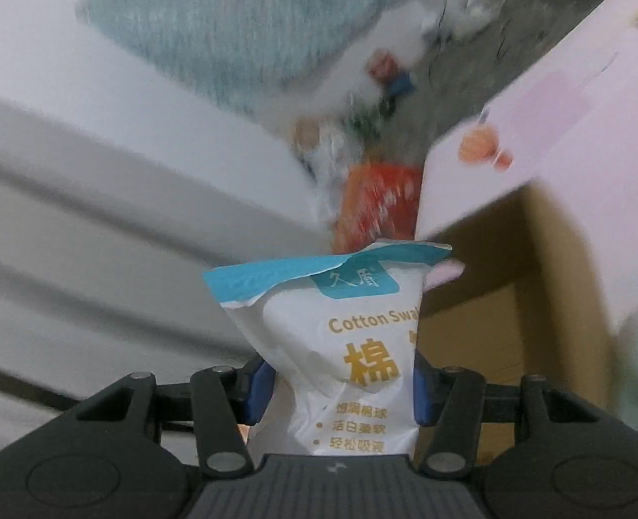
Need depth of the surface at (302, 104) from the camera.
Answer:
193 cm
What distance is the surface at (213, 103) from the camera at?
Answer:
184 cm
Estimate the camera's range to the surface at (386, 152).
Answer:
168 cm
depth of the surface at (519, 135)
Answer:
39 cm
How far back from the lens is the surface at (262, 43)?
Answer:
158 cm
Camera-to-surface at (345, 131) range?
Answer:
181 cm
distance from camera to the surface at (350, 160)?
Answer:
180 cm
